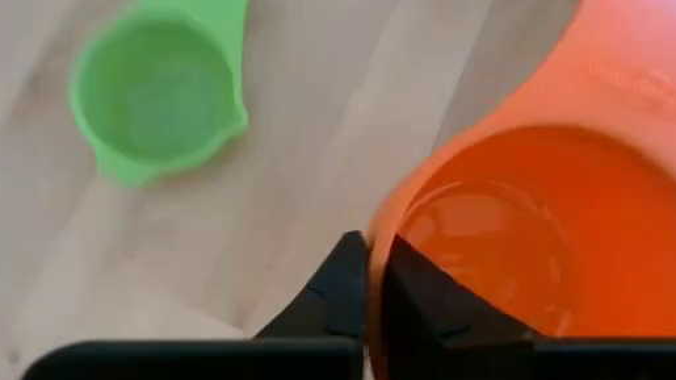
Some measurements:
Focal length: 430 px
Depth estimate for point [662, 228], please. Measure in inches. Roughly 4.2 inches.
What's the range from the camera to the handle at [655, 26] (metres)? Roughly 0.101 metres.
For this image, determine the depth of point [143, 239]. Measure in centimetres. Roughly 19.3 centimetres.
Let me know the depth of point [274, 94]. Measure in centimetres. Roughly 20.6 centimetres.
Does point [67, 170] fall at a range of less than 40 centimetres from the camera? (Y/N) Y.
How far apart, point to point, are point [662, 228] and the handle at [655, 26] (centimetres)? Roughly 4.9 centimetres.
